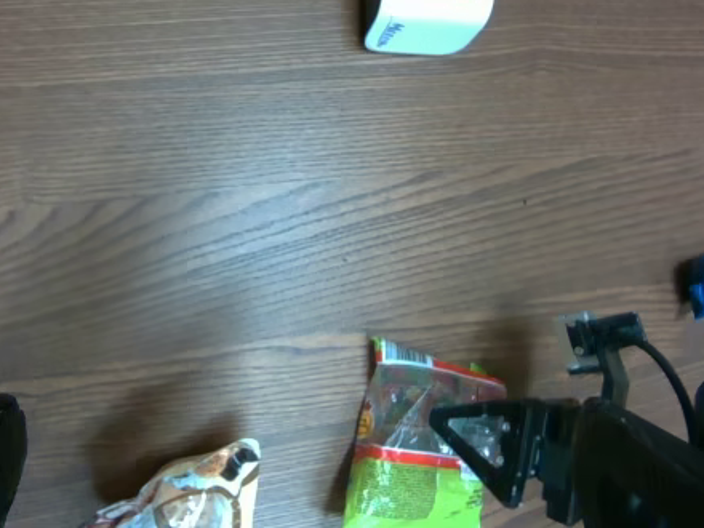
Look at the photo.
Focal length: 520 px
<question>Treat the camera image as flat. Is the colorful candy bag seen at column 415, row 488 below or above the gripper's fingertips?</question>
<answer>Below.</answer>
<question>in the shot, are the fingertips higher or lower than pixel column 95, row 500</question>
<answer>Higher.</answer>
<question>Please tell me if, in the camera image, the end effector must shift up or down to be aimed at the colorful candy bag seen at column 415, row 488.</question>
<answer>Down.</answer>
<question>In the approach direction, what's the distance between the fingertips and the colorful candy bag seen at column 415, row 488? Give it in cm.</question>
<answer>20 cm.</answer>
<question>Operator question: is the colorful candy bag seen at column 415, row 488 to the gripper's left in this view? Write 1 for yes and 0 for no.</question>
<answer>0</answer>
